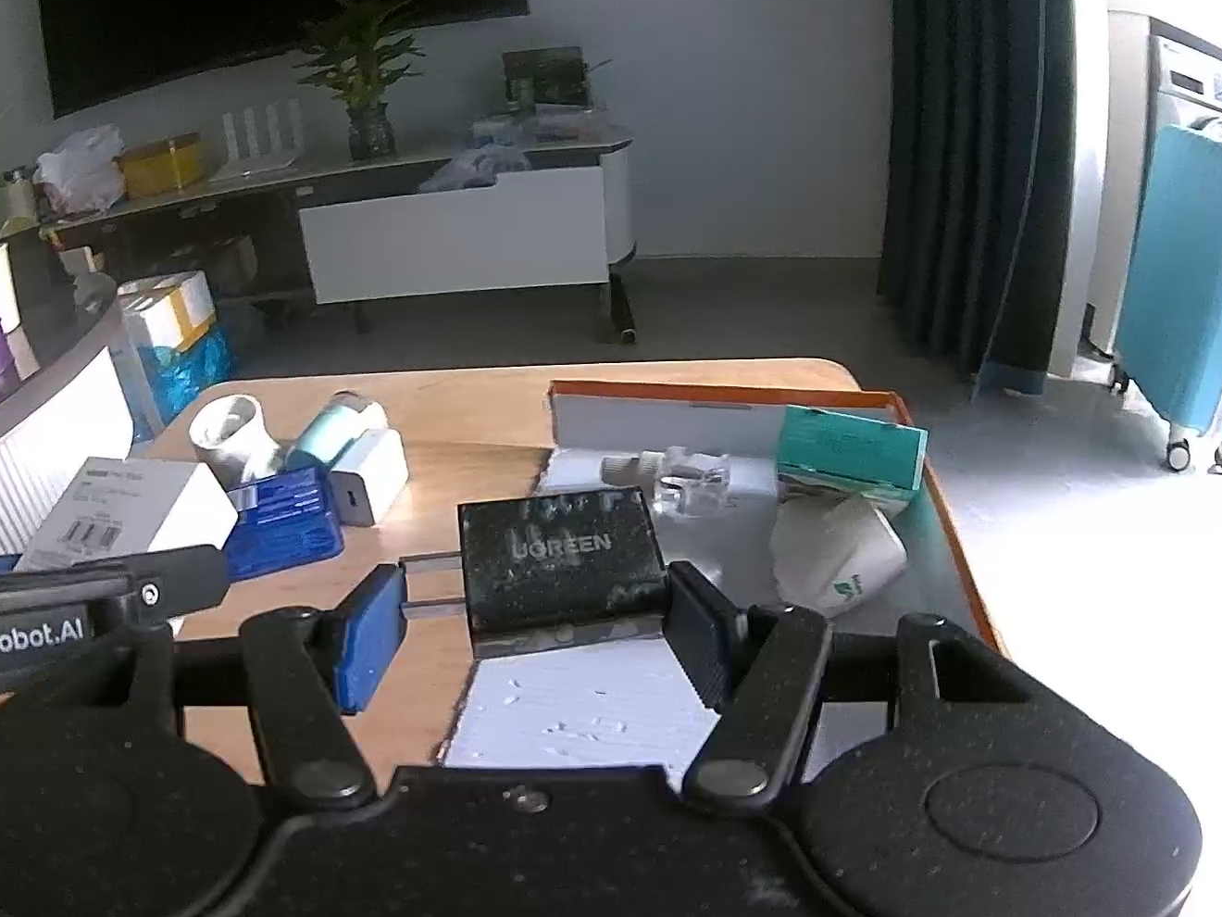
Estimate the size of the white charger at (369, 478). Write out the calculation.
Actual span: about 5.2 cm
Opposite edges: (359, 436), (379, 521)
Span in pixels = sqrt((379 - 359)^2 + (521 - 436)^2) = 87 px
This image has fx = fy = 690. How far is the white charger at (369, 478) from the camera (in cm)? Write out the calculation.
Distance from the camera = focal length * actual span / span in pixels = 690 * 5.2 / 87 = 41.2 cm
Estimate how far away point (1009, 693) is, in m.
0.066
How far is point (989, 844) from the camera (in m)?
0.039
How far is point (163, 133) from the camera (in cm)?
157.2
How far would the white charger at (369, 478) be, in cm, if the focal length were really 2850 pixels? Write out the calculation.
Distance from the camera = focal length * actual span / span in pixels = 2850 * 5.2 / 87 = 170.3 cm
